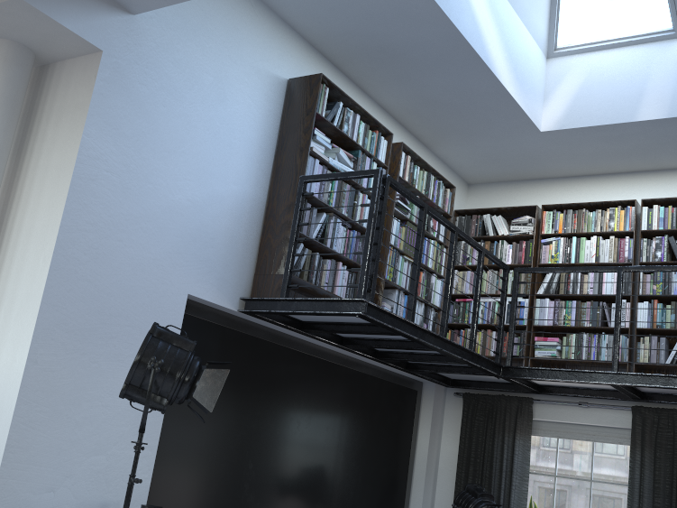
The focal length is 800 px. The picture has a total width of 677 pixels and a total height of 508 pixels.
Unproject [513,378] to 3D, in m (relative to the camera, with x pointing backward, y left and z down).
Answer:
(-6.42, -1.41, 1.00)

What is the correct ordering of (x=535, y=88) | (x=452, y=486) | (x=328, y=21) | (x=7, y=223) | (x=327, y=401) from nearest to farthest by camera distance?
(x=7, y=223) → (x=328, y=21) → (x=327, y=401) → (x=535, y=88) → (x=452, y=486)

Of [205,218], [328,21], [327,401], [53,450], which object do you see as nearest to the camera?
[53,450]

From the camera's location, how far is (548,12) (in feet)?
21.7

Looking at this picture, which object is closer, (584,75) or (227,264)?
(227,264)

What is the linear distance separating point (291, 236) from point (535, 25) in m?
3.02

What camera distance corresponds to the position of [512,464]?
23.2 ft

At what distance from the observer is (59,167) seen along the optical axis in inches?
167

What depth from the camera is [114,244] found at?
4368mm

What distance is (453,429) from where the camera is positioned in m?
7.55

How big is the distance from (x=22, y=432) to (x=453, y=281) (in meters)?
4.68

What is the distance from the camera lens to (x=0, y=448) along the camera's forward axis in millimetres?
3821

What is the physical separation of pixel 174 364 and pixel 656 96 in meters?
4.57

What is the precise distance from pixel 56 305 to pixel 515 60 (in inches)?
159

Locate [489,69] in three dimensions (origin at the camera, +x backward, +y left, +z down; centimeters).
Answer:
(-590, -112, -137)

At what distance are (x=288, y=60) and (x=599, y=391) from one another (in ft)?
12.6

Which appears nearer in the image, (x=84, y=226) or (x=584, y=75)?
(x=84, y=226)

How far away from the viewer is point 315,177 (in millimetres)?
5193

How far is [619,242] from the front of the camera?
6.95 meters

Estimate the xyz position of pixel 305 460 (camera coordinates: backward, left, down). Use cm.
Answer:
(-597, 25, 154)

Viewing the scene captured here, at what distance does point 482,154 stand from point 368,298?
3.12 metres

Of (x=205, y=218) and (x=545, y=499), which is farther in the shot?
(x=545, y=499)

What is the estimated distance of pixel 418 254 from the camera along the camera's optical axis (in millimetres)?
5332
